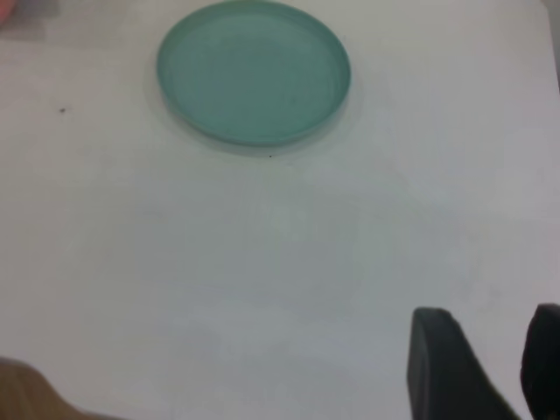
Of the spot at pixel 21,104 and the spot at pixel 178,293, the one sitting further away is the spot at pixel 21,104.
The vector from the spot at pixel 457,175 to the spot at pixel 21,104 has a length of 17.4 inches.
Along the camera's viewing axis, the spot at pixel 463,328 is 17.8 inches out.
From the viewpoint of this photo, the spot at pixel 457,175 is 21.0 inches away.
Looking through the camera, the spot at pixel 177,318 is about 17.3 inches away.
